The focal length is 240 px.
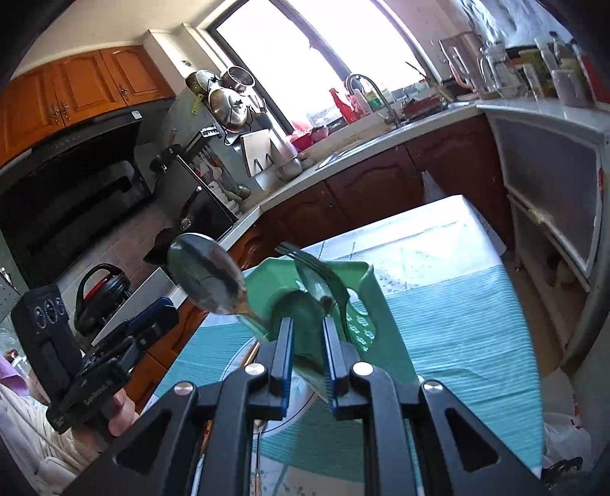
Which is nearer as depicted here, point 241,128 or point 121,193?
point 121,193

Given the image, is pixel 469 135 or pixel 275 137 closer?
pixel 469 135

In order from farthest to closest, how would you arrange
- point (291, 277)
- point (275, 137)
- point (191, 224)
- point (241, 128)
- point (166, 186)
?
point (275, 137) → point (241, 128) → point (166, 186) → point (191, 224) → point (291, 277)

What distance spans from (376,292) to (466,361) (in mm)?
137

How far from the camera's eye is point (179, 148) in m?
1.091

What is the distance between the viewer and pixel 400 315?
25.3 centimetres

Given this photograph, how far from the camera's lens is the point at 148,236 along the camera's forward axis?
1086mm

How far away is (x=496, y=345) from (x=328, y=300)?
6.68 inches

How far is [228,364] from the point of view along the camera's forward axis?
1.188 ft

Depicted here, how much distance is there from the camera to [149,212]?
1.104 m

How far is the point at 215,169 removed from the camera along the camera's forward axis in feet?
3.879

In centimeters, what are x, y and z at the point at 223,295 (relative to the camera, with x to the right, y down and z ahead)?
(-4.7, 1.9, 12.9)

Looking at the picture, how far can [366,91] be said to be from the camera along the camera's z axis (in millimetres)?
1076

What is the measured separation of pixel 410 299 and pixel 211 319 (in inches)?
19.27

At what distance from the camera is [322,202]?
3.211 feet

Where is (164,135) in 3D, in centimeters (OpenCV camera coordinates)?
(-90.2, -81.4, 112.2)

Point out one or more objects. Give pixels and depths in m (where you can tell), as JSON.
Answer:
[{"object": "fork", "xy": [326, 272], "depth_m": 0.132}, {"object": "holder", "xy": [366, 298], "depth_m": 0.114}, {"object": "spoon", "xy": [208, 279]}]

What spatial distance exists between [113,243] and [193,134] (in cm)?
74.5
